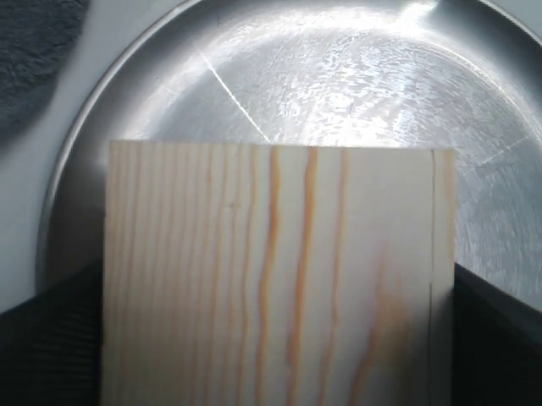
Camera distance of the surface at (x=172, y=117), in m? 0.179 m
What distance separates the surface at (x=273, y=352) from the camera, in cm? 8.5 cm
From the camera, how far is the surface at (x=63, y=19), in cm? 16.4 cm
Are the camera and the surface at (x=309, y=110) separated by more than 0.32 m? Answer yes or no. No
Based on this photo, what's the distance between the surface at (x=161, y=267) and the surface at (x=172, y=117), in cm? 10.5 cm
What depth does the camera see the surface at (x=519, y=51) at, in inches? 8.0 in
